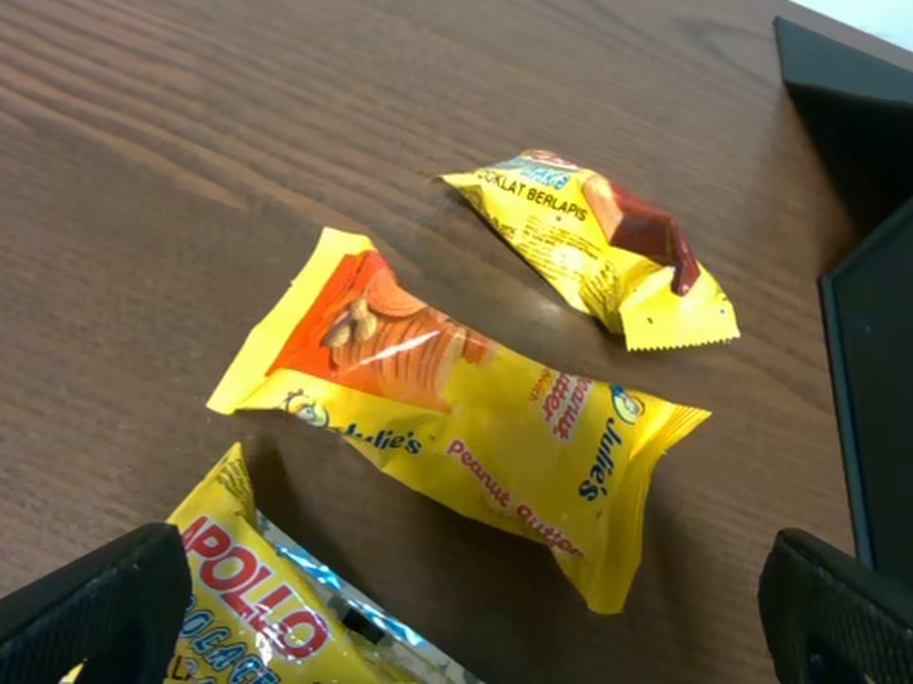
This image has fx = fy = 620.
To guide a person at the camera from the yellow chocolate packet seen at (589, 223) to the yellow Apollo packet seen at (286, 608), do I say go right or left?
Left

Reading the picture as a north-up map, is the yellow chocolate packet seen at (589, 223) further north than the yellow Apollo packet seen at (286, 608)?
Yes

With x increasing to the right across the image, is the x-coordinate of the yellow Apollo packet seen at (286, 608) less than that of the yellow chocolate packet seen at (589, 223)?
Yes

